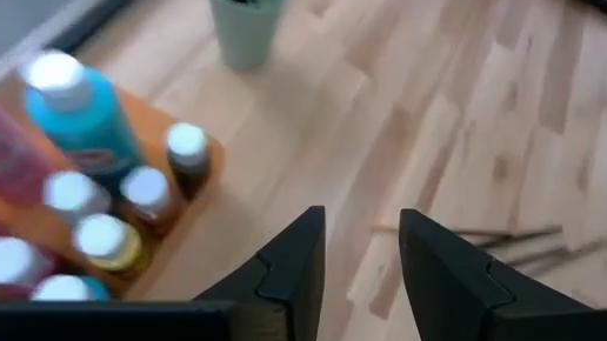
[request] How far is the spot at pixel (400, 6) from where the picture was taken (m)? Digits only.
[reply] 0.526
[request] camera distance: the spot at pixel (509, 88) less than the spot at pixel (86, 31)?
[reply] No.
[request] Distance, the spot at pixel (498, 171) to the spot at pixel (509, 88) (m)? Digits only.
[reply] 0.135
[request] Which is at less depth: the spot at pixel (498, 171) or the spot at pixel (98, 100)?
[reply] spot at pixel (98, 100)
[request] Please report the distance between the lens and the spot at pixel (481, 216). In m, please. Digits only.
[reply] 0.415
